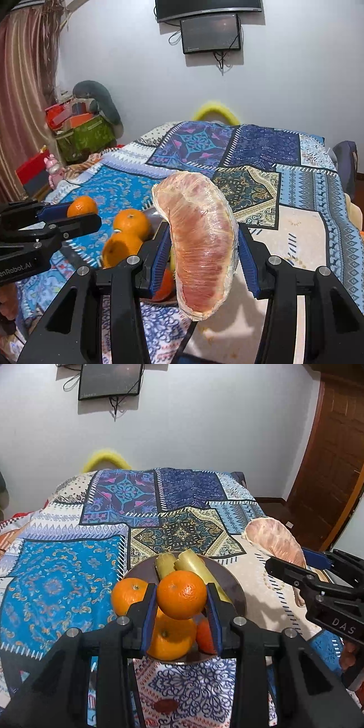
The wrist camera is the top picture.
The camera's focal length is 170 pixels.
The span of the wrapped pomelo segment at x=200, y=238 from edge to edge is 44 mm.
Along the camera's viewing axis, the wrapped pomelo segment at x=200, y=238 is 101 mm out.
